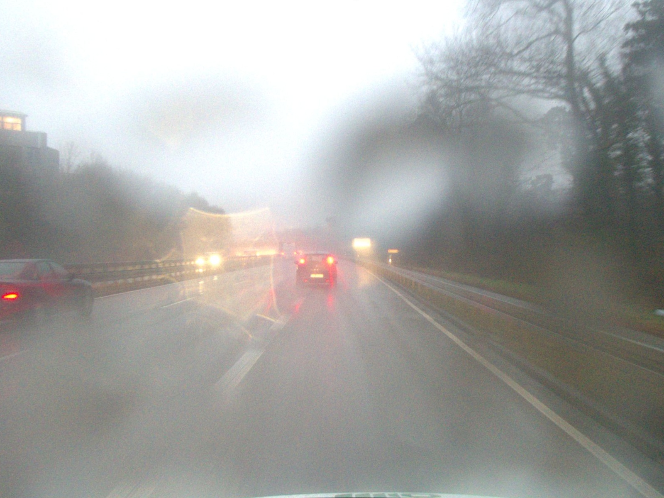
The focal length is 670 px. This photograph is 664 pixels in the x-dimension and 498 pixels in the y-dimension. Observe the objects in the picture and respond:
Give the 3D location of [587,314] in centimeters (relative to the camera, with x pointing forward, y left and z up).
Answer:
(1824, -703, -171)

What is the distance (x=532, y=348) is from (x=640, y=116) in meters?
25.7

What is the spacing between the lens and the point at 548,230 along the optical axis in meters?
39.3

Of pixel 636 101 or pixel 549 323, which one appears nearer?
pixel 549 323

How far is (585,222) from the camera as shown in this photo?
30770 mm

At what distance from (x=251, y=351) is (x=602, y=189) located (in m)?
23.6

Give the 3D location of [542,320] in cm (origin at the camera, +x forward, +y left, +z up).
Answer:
(1380, -437, -141)

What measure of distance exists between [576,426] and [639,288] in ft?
54.0

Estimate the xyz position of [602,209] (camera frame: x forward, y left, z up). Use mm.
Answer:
(29212, -11941, 1651)

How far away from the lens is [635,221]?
31588 mm

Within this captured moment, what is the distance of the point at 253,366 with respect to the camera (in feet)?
28.9

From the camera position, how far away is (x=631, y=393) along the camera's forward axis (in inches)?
266

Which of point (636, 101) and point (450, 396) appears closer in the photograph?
point (450, 396)

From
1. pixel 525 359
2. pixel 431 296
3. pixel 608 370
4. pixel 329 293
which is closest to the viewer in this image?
pixel 608 370

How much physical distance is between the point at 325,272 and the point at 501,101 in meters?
14.9

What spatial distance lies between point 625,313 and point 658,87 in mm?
12666

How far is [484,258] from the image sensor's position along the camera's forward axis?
147 feet

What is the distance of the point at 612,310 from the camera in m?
18.1

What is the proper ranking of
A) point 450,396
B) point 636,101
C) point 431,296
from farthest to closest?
point 636,101, point 431,296, point 450,396

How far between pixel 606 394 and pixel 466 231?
144ft

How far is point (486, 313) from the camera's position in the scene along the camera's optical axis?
13067 millimetres

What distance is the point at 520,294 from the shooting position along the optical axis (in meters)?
25.8

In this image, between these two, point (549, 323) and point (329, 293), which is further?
point (329, 293)
